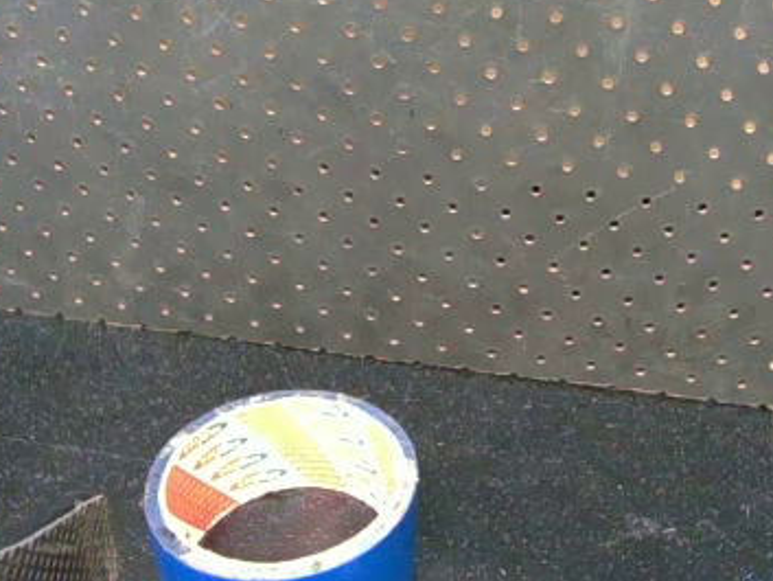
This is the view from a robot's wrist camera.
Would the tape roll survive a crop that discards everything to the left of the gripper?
no
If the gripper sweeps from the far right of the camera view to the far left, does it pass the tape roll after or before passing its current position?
after
